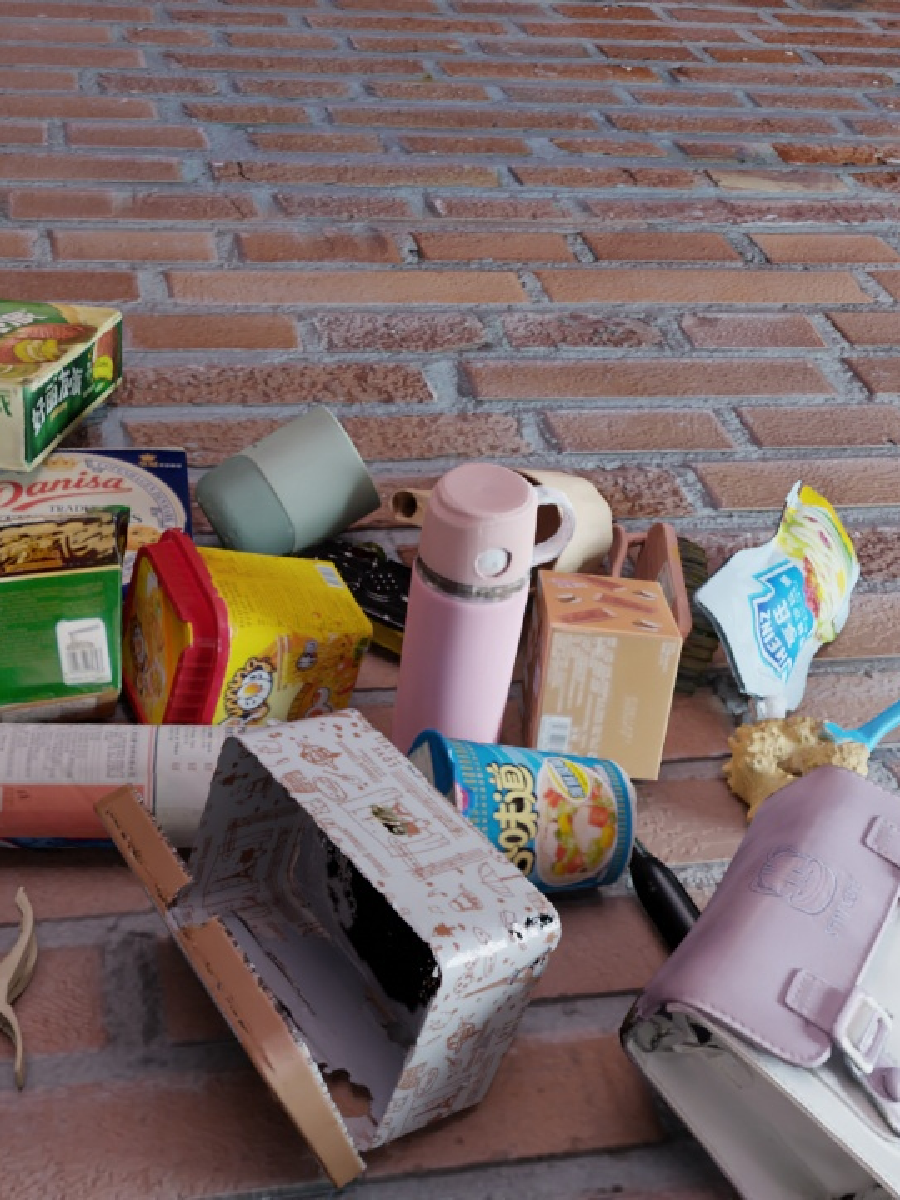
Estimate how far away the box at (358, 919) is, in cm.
71.1
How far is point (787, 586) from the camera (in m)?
0.99
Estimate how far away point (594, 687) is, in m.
0.88
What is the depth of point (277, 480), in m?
1.01
